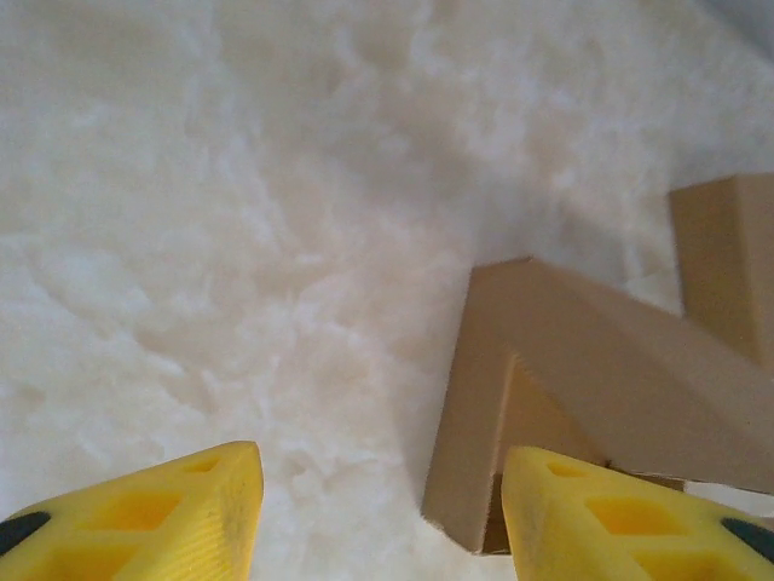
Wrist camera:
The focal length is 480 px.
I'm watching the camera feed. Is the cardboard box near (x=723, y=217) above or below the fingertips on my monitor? above
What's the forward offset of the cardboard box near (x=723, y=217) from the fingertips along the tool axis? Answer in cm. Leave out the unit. 26.9
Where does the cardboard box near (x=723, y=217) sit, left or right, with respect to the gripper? right
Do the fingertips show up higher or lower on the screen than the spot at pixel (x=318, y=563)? higher
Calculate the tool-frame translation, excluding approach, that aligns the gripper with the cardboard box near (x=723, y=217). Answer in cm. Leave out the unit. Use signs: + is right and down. [25.1, 2.9]
